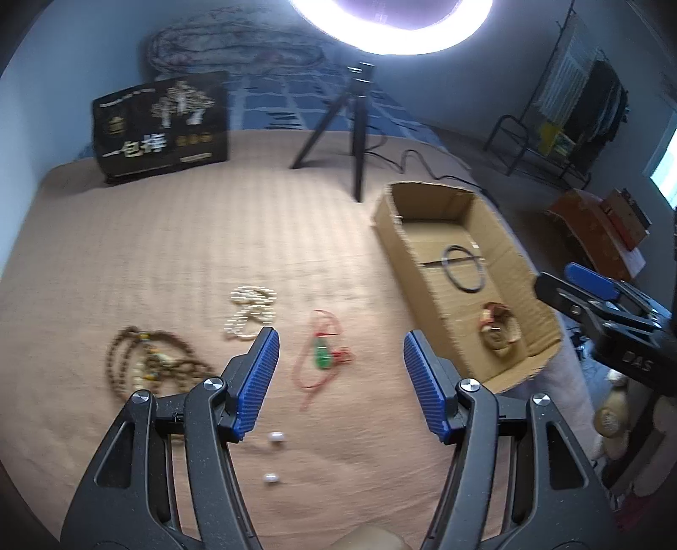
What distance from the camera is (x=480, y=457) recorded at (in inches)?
1.77

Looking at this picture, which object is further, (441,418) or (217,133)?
(217,133)

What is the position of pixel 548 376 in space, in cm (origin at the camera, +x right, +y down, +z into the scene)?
(29.5, 15.5, 25.4)

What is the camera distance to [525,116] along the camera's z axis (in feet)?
4.06

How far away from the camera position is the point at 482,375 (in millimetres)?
238

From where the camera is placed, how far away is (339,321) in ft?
0.83

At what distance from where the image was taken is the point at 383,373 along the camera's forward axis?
22.9 cm

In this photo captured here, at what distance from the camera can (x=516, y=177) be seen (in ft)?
4.93

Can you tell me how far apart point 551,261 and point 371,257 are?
123.6 cm

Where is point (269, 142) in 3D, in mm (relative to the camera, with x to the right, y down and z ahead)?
(-128, -228, 427)

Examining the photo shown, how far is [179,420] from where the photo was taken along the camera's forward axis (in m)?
0.06

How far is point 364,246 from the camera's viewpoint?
0.32 metres

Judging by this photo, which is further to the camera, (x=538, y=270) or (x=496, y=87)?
(x=496, y=87)

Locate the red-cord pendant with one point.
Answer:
(322,358)

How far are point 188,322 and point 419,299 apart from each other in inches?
8.91

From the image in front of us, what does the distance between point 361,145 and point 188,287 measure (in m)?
0.29

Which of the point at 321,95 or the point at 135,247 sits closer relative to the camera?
the point at 135,247

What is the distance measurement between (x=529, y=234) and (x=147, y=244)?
4.826 feet
